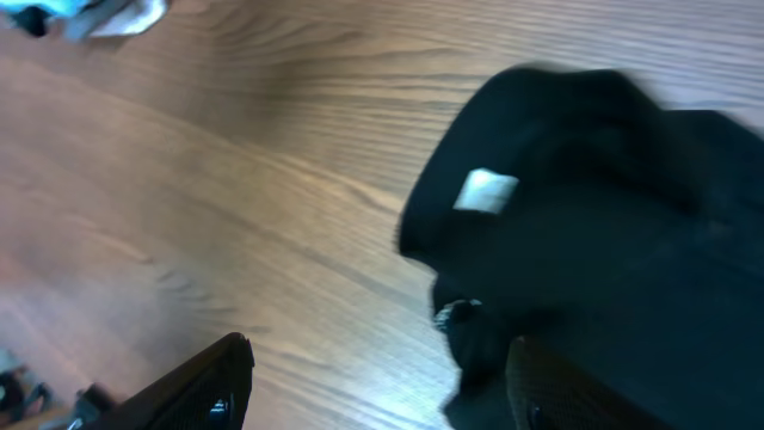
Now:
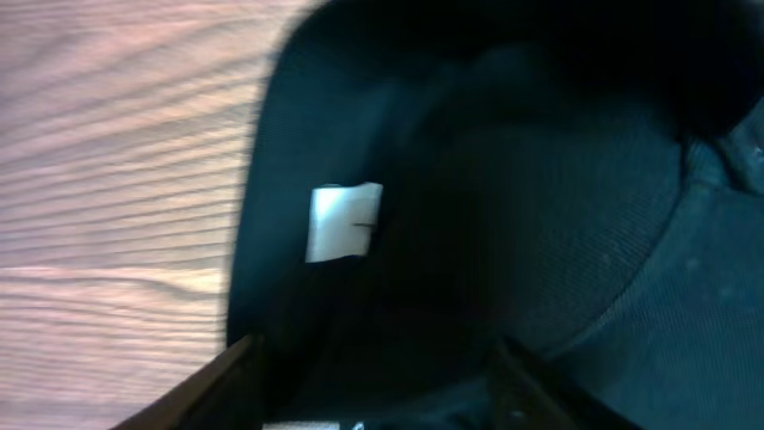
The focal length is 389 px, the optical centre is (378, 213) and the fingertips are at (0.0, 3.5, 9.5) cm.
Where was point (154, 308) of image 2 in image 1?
[351, 204]
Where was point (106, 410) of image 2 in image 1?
[305, 251]
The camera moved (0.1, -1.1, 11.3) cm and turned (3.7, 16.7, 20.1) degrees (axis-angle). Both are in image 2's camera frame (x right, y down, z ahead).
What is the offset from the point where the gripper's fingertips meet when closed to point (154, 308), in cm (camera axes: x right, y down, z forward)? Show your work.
Same point in image 1: (351, 204)
Lens distortion: small
Without the rotation = (351, 204) rotated by (-3.7, -16.7, -20.1) degrees = (237, 260)
Shift in x = 237 - 154 = 83 px
Pixels from centre = 237 - 378 = -141 px
Depth = (focal length * move right - pixels from centre * move ahead) / shift = (389 * 0.1 - (-141) * 11.3) / 83 = (38.9 - (-1593.3)) / 83 = 1632.2 / 83 = 19.7 cm
Right of the camera ~ -11.5 cm
Down from the camera ~ 4.9 cm
From the fingertips = (right, down, depth) - fingertips = (-11.5, 4.9, 19.7) - (0.0, 3.5, 9.5) = (-11.5, 1.4, 10.2) cm
Between the fingers? no
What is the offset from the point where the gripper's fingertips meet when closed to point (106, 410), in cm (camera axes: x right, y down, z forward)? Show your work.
Same point in image 1: (305, 251)
Lens distortion: small
Without the rotation = (305, 251) rotated by (-3.7, -16.7, -20.1) degrees = (203, 328)
Shift in x = 203 - 106 = 97 px
Pixels from centre = 203 - 378 = -175 px
Depth = (focal length * move right - pixels from centre * move ahead) / shift = (389 * 0.1 - (-175) * 11.3) / 97 = (38.9 - (-1977.5)) / 97 = 2016.4 / 97 = 20.8 cm
Right of the camera ~ -14.7 cm
Down from the camera ~ 10.7 cm
From the fingertips = (right, down, depth) - fingertips = (-14.7, 10.7, 20.8) - (0.0, 3.5, 9.5) = (-14.7, 7.2, 11.3) cm
Between the fingers? no
